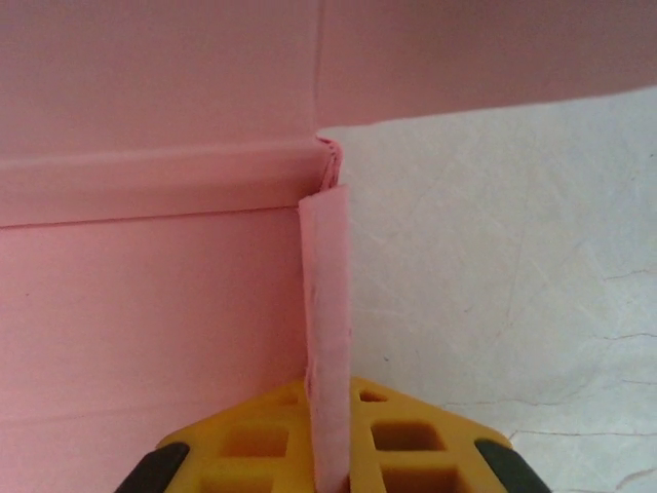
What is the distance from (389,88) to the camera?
0.089m

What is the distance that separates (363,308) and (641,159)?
3.11 inches

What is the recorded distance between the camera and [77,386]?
0.288 feet

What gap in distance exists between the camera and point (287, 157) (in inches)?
3.48

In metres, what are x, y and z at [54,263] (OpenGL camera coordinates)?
(-0.059, -0.003, -0.088)

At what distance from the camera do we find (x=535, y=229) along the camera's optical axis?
98mm

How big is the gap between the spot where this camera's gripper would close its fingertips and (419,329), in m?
0.027

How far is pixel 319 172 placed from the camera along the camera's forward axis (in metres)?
0.089

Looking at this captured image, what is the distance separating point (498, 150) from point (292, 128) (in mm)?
49

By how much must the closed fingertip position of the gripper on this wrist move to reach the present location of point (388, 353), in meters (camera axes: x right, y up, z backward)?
(0.014, 0.010, -0.003)

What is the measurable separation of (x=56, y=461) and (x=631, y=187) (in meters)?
0.152

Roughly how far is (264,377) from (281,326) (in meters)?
0.013

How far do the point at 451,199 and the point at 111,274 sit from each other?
0.079 m

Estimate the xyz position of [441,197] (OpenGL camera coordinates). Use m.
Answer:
(0.028, 0.012, -0.095)

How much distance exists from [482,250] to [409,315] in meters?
0.024

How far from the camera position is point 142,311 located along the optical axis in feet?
0.291

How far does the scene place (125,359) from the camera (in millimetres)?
88

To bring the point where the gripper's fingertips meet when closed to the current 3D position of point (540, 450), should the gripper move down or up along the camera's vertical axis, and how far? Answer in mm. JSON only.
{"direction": "down", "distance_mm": 17}

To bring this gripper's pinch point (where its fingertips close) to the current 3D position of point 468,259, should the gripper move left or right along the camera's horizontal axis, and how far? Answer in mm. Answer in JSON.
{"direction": "right", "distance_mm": 33}

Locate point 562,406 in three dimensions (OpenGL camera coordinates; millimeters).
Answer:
(61, -41, -103)

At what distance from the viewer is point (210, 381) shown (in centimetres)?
9.1

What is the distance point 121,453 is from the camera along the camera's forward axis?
9.1cm
